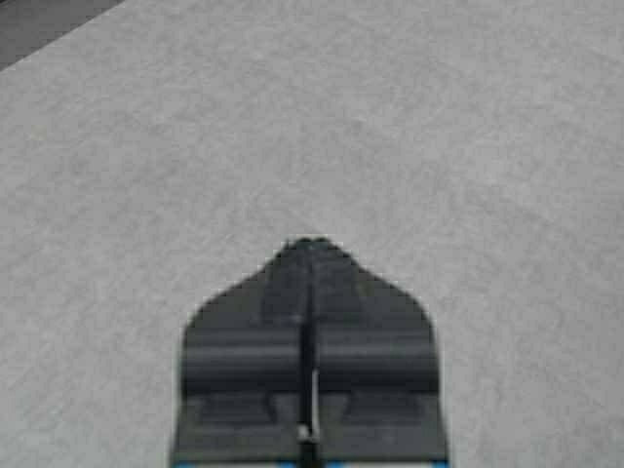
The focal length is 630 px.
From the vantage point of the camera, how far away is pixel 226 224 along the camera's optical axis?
1214 millimetres

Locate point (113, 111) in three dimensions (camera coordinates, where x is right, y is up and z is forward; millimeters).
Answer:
(-496, 236, 1370)

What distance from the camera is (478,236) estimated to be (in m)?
1.233

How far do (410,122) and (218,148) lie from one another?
43.3 centimetres

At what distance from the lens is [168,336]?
1.065 metres

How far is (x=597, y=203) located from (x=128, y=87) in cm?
106.0

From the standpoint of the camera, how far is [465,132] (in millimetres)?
1413

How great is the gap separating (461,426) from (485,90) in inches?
32.73

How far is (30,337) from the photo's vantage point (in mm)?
1046

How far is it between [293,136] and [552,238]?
0.578 metres

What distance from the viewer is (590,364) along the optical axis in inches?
42.70

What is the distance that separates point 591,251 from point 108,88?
1096 millimetres

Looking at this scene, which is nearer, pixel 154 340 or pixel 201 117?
pixel 154 340

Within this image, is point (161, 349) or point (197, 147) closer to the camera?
point (161, 349)

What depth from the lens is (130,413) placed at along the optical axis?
38.63 inches

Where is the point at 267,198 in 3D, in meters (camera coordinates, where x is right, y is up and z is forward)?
(-0.143, 0.041, 1.245)

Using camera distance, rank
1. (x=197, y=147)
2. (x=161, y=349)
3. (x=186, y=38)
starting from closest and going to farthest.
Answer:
(x=161, y=349) < (x=197, y=147) < (x=186, y=38)

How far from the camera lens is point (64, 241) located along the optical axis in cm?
116.4

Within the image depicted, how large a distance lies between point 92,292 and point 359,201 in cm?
52.9

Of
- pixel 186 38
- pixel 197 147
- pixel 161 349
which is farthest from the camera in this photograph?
pixel 186 38

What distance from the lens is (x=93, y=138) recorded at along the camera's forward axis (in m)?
1.321

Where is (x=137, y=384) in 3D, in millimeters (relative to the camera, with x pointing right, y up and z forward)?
(-326, -269, 1010)

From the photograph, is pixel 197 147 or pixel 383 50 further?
pixel 383 50
